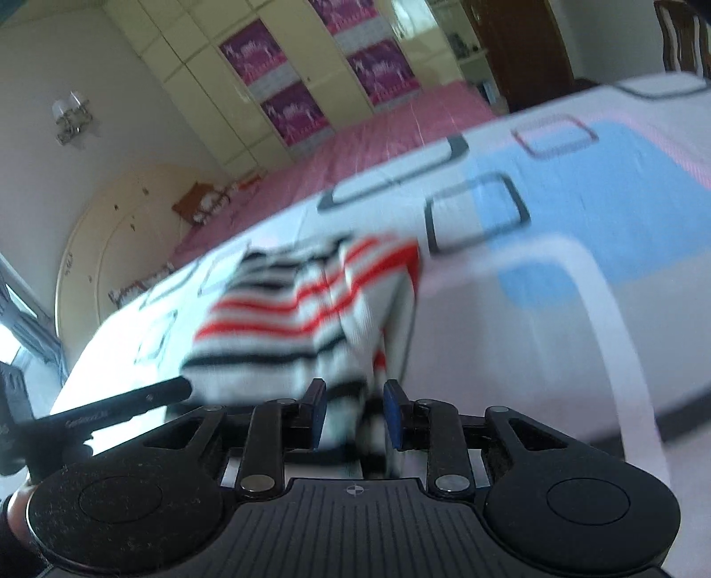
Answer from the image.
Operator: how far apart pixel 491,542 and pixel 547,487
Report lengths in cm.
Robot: 1.8 centimeters
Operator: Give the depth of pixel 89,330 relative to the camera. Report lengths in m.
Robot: 1.213 meters
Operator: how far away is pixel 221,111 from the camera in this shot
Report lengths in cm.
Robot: 223.3 centimeters
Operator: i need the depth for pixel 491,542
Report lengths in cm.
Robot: 4.1 centimeters
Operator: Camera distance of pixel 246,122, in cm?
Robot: 232.6 centimeters
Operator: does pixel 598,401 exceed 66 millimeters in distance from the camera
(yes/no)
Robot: yes
